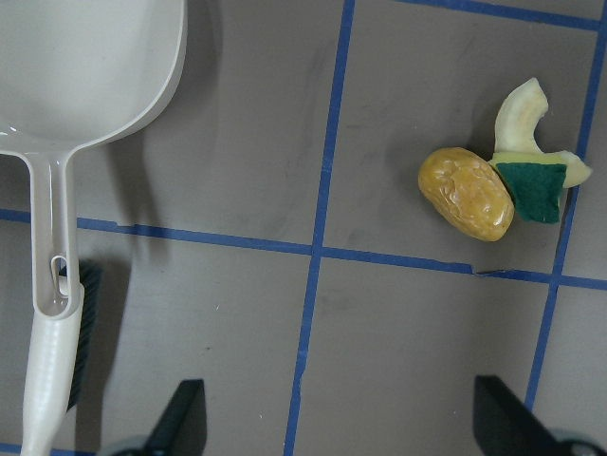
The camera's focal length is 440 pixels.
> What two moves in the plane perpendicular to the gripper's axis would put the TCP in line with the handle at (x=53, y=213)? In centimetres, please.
left by 20.5 cm; up by 5.2 cm
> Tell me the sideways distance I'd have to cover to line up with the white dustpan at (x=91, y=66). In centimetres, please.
left by 20.5 cm
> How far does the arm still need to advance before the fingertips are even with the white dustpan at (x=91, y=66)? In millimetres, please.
250 mm
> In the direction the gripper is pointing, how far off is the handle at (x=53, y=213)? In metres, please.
0.178 m
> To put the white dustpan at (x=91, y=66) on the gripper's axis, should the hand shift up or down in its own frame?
up
